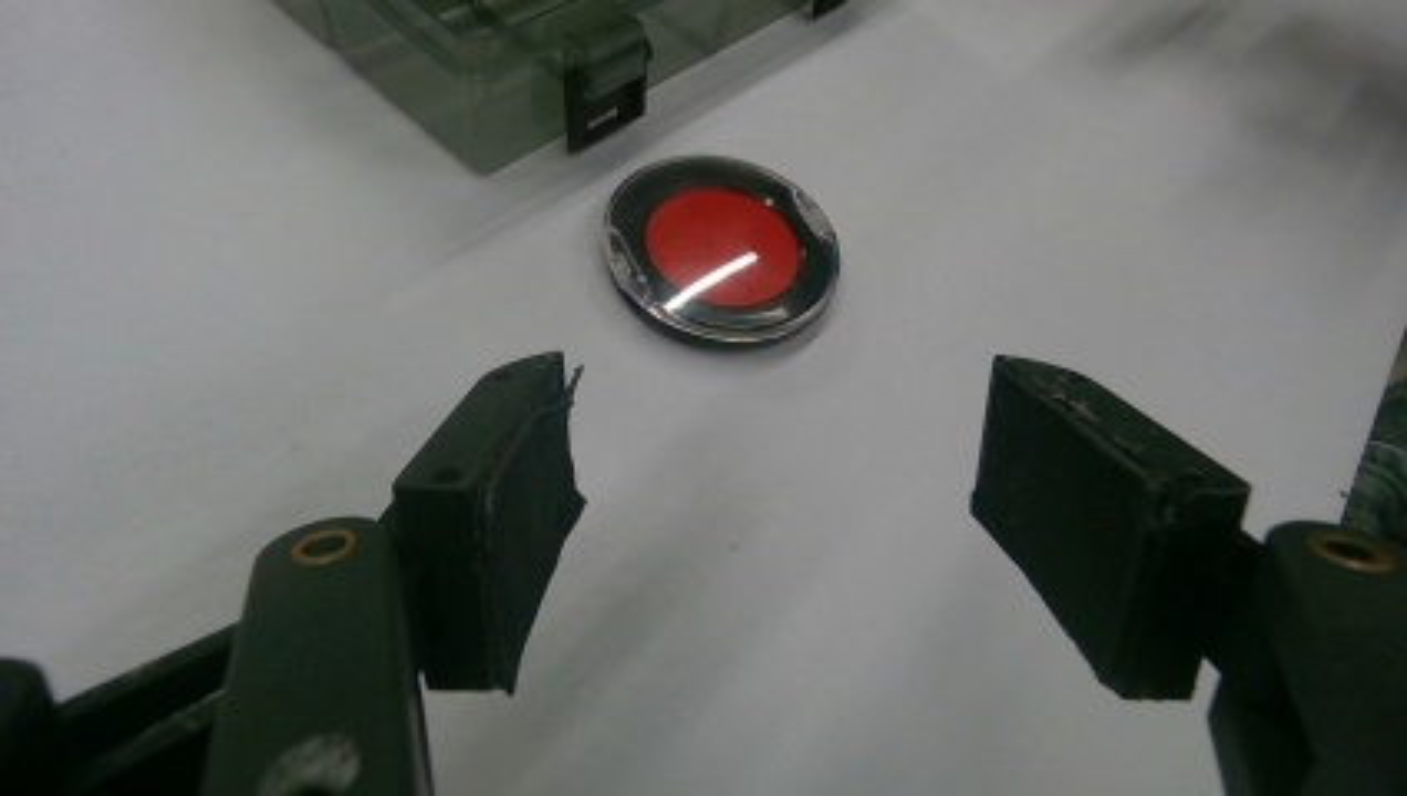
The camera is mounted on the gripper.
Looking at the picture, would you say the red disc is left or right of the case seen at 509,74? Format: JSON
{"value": "right"}
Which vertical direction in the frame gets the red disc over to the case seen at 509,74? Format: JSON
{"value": "up"}
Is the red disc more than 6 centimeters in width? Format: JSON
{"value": false}
